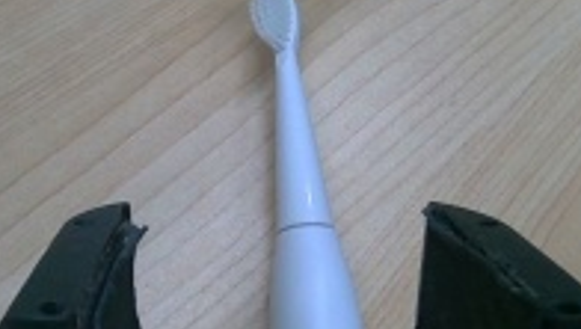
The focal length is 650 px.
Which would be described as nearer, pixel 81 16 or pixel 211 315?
pixel 211 315

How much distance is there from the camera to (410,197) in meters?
0.198

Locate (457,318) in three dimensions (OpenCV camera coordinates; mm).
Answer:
(23, 22, 92)

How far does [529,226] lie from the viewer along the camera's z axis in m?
0.201

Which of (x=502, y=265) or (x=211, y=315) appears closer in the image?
(x=502, y=265)

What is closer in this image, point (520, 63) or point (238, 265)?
point (238, 265)

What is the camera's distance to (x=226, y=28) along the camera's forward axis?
0.697 ft

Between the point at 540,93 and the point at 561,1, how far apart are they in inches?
1.55

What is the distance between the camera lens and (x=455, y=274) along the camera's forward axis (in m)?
0.093

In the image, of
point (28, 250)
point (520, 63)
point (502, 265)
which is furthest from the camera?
point (520, 63)

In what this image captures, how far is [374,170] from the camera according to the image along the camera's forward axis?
0.656 ft

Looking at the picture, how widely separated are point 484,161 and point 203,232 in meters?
0.090

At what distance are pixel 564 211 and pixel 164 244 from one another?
0.396 feet

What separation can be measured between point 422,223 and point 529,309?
120mm

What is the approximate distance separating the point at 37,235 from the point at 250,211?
0.202 feet

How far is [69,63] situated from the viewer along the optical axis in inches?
7.80

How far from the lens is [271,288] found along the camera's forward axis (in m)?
0.168

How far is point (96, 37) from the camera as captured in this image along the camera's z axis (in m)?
0.204

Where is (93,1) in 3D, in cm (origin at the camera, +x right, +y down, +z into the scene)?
(-6.5, -5.3, 20.9)

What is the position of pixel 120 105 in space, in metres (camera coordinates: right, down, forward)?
(-0.053, -0.018, 0.195)

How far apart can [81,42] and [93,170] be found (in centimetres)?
4.5

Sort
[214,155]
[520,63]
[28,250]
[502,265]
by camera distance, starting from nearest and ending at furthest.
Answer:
[502,265] < [28,250] < [214,155] < [520,63]

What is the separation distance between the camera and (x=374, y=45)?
219 millimetres
